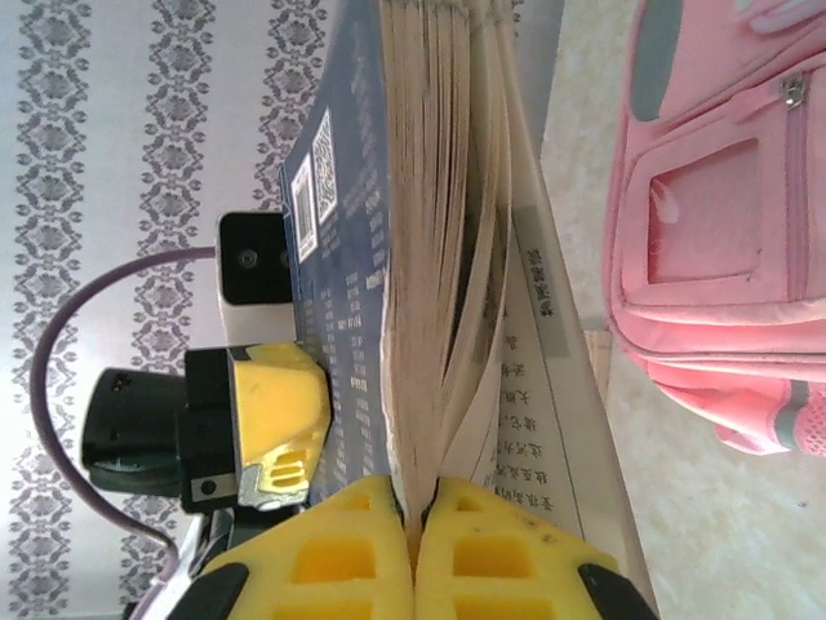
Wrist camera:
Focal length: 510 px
### Would the bag seen at x=715, y=255 sit on the left once the photo is rotated through 180 degrees?
yes

### If the bag seen at x=715, y=255 were knocked straight sideways toward the closer of the photo's left and right edges, which edge would it head for, right or left?
right

